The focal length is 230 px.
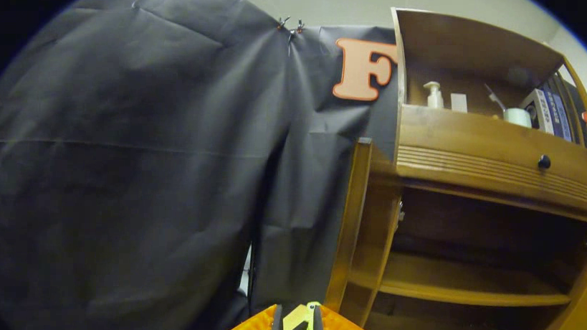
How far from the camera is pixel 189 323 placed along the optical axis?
0.43 m

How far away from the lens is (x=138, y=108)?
15.04 inches

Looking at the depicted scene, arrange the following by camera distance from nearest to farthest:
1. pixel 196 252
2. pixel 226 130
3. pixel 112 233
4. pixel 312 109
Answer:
pixel 112 233, pixel 196 252, pixel 226 130, pixel 312 109

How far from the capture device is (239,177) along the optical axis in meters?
0.57

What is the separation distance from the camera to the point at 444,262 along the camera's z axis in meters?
0.49

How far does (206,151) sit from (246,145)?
0.403 ft

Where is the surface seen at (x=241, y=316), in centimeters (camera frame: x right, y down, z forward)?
(-20.5, 63.2, 66.7)

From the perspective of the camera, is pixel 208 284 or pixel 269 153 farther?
pixel 269 153

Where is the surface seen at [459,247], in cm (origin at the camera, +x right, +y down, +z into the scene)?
(50.5, 25.9, 52.1)

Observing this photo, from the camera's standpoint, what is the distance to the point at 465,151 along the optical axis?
300mm

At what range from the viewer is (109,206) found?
32.8cm

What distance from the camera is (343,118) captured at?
0.79 m

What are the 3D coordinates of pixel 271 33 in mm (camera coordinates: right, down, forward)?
(-91, -620, 798)

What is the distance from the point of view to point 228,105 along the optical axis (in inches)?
22.94

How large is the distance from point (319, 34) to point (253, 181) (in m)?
0.82

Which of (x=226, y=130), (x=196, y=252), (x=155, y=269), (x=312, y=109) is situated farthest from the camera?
(x=312, y=109)

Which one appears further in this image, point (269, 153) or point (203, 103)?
point (269, 153)

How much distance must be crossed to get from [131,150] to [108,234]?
0.633ft

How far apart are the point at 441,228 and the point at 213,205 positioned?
25.55 inches

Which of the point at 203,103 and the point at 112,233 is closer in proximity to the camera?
the point at 112,233

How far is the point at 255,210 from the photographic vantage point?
61.2cm

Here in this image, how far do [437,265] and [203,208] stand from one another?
2.047ft

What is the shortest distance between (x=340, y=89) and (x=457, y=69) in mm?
465
